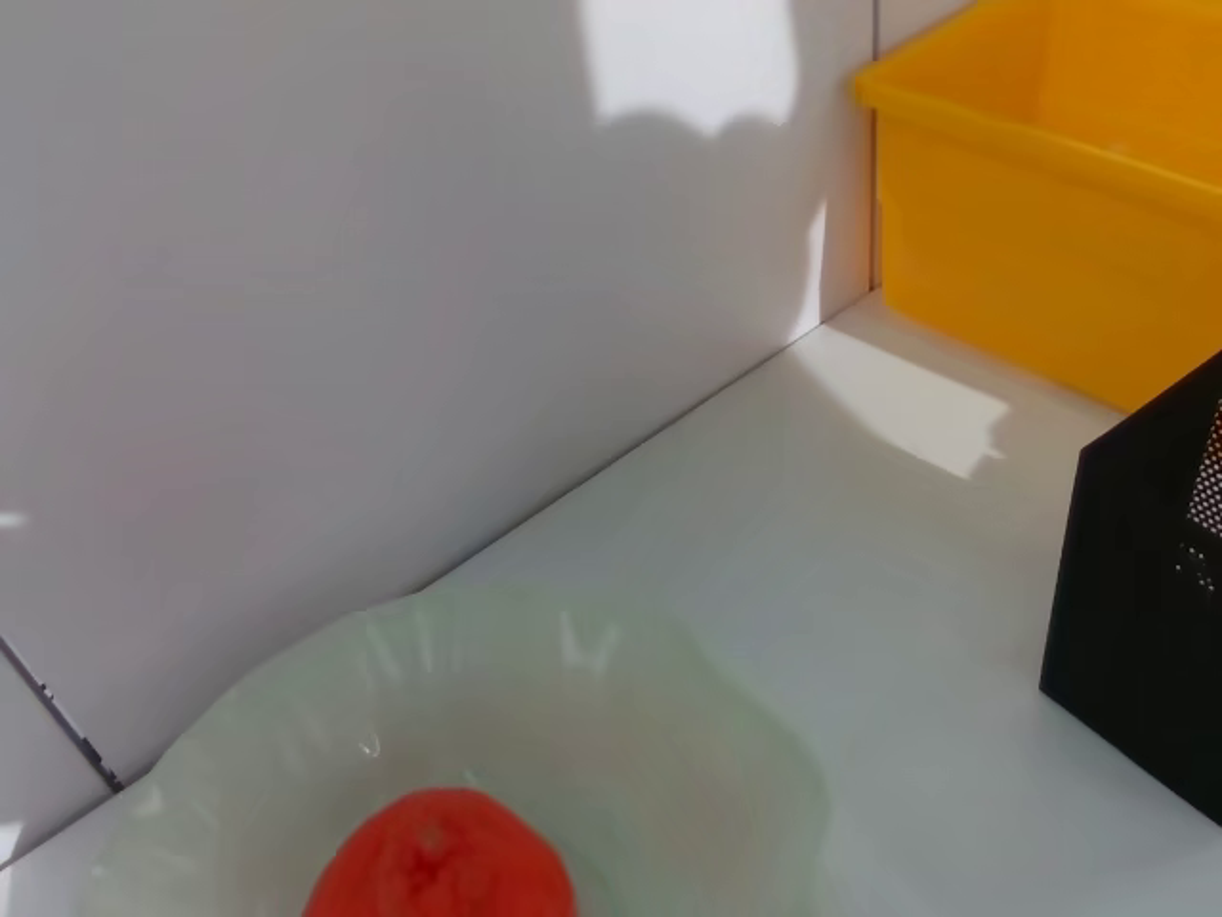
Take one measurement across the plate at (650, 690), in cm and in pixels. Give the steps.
Actual size ≈ 20.5 cm
Edges: (172, 750), (804, 750)
Apparent size = 804 − 172 = 632 px
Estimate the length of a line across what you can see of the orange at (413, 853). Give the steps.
Actual size ≈ 6.3 cm
Edges: (337, 853), (556, 853)
Apparent size = 556 − 337 = 219 px
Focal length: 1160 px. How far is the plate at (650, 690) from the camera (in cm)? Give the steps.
Distance from the camera = focal length × actual size ÷ apparent size = 1160 × 20.5 ÷ 632 = 37.6 cm
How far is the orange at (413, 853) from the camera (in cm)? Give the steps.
Distance from the camera = focal length × actual size ÷ apparent size = 1160 × 6.3 ÷ 219 = 33.4 cm
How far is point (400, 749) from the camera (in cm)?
40.5
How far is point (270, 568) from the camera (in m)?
0.417
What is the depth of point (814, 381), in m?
0.533
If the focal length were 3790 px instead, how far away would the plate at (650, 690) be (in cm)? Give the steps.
Distance from the camera = focal length × actual size ÷ apparent size = 3790 × 20.5 ÷ 632 = 122.9 cm
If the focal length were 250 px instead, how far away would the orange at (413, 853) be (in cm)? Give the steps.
Distance from the camera = focal length × actual size ÷ apparent size = 250 × 6.3 ÷ 219 = 7.2 cm
